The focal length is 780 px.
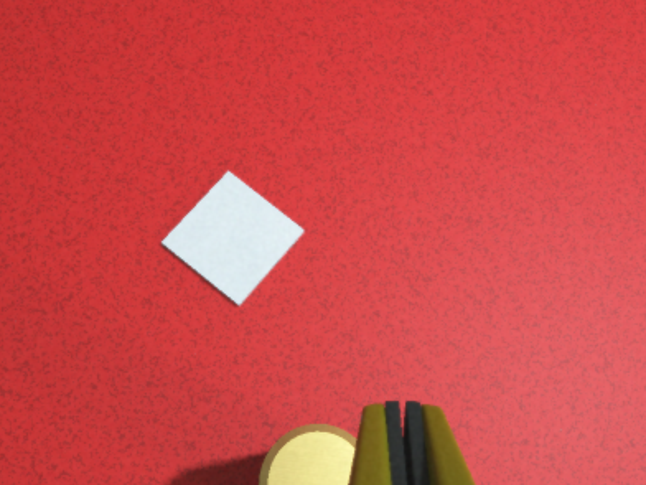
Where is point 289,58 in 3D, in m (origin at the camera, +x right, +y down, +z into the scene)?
(-0.024, -0.133, 0.570)

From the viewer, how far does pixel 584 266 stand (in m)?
0.529

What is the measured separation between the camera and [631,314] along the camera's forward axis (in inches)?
20.44

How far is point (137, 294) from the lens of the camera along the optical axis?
51.0 centimetres

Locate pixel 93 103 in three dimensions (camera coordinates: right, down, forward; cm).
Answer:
(-16.0, -9.7, 55.2)

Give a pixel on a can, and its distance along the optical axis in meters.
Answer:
[307, 482], 0.349 meters

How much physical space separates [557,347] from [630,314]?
0.057 meters

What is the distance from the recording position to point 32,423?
482 millimetres

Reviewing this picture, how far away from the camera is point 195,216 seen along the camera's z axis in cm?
52.3

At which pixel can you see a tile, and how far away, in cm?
(233, 238), 52.0 cm

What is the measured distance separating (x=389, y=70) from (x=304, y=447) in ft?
1.030

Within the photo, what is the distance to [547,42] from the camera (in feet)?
1.916

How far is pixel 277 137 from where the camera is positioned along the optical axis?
54.9cm

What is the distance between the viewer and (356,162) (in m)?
0.546
